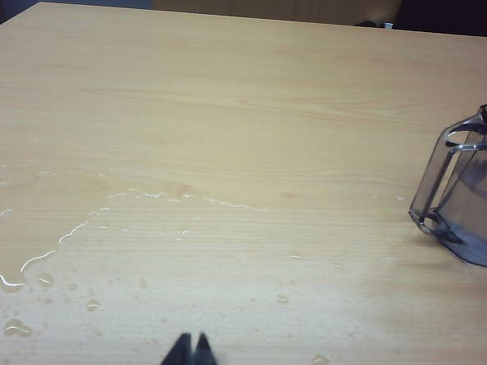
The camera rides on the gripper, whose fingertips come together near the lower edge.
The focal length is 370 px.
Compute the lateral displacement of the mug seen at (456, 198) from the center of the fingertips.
right 0.175 meters
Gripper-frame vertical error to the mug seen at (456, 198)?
down 0.056 meters
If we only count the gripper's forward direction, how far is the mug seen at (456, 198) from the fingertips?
about 0.181 meters
